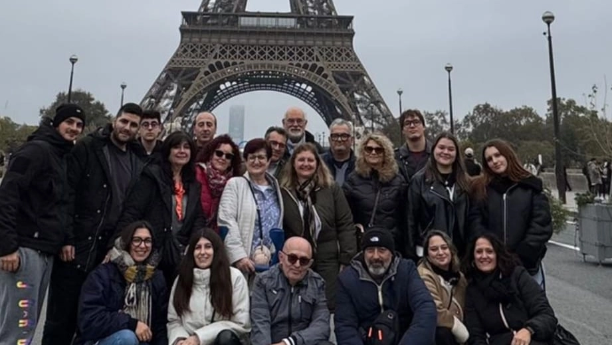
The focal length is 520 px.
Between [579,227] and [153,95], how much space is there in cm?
2752

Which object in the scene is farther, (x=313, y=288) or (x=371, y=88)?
(x=371, y=88)

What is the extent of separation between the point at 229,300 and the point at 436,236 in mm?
1635

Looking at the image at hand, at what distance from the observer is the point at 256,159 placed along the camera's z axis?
13.7 ft

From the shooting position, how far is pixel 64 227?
3824 mm

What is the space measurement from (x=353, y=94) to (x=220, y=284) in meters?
31.2

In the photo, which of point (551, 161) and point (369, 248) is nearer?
point (369, 248)

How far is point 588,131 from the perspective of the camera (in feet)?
66.2

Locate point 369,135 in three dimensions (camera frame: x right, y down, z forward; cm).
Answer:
(55, -32, 450)

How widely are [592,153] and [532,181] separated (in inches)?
1164

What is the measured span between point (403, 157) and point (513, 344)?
6.55 ft

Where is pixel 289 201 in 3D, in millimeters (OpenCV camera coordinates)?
(-137, 241, 4254)

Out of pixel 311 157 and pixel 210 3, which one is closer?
pixel 311 157

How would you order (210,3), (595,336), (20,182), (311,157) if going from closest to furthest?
(20,182) < (311,157) < (595,336) < (210,3)

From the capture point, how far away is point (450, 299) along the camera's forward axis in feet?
12.8

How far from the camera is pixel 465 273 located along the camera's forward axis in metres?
4.03

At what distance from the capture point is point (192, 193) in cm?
425

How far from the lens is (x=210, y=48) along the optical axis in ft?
119

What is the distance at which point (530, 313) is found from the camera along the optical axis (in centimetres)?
374

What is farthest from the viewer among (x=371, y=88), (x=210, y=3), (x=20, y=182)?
(x=210, y=3)

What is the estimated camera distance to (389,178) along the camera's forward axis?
174 inches

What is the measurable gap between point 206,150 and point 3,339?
2052 mm

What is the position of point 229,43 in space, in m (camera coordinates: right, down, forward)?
(-5.42, -9.14, 36.62)
